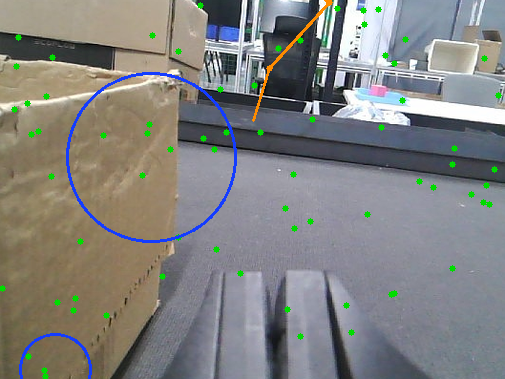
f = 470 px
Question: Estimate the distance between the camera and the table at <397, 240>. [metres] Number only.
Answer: 0.600

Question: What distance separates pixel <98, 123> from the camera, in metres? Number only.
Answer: 0.231

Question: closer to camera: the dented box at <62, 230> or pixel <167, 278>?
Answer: dented box at <62, 230>

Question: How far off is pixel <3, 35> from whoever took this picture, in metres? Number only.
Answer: 0.979

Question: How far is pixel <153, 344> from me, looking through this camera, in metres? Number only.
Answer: 0.367

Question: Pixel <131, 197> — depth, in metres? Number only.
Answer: 0.291

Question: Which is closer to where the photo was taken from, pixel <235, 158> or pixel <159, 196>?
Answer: pixel <159, 196>

